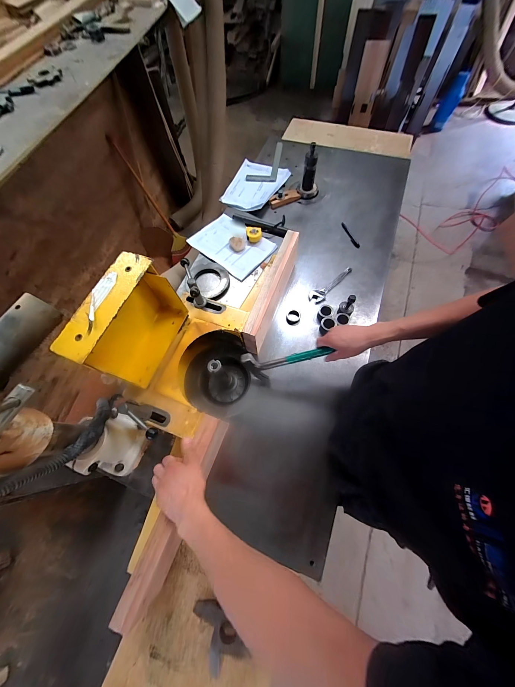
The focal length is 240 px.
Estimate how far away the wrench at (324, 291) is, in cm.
80.6
